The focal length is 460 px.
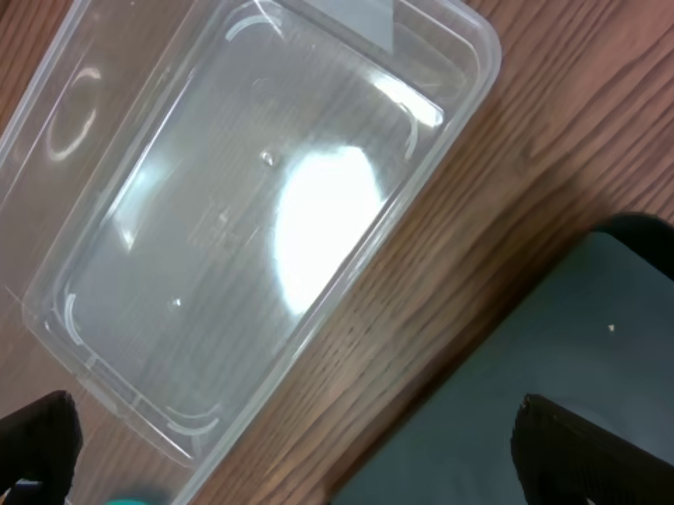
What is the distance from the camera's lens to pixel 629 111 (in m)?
0.271

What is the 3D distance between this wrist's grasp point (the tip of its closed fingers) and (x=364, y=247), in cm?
20.6

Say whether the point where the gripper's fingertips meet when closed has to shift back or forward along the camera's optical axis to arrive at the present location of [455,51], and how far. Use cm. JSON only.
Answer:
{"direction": "forward", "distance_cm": 13.0}

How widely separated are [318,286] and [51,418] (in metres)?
0.225

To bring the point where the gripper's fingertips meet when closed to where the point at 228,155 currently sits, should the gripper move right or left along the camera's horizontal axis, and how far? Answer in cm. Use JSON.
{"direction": "left", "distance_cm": 6.5}

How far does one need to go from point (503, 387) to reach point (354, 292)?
0.107 m

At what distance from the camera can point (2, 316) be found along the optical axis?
34.0 centimetres

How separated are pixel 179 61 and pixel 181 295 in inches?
6.40

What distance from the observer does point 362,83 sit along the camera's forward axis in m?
0.287

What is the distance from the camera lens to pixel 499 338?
287mm

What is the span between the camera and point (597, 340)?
0.918ft

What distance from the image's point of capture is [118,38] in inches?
10.45

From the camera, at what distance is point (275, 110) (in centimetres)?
29.6

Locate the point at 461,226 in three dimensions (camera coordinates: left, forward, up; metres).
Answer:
(-0.075, 0.288, 0.016)

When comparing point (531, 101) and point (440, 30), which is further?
point (531, 101)

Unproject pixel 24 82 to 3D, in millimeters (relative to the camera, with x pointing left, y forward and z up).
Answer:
(241, 326, 132)

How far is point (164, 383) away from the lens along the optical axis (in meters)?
0.321

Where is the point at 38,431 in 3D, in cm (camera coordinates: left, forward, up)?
(5.3, 7.6, -3.2)

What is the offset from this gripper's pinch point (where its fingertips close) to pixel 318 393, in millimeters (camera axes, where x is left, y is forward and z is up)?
(4, 213, -61)

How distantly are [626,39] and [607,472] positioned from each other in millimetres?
276

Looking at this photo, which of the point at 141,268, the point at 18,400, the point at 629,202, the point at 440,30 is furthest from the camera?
the point at 18,400

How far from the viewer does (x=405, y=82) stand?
0.927 feet

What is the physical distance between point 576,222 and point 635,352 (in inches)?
3.22

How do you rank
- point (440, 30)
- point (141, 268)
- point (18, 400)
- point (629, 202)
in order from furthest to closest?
point (18, 400) → point (141, 268) → point (629, 202) → point (440, 30)

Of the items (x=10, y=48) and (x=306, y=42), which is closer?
(x=306, y=42)

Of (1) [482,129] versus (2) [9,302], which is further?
(2) [9,302]

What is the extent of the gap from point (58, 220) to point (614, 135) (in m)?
0.366
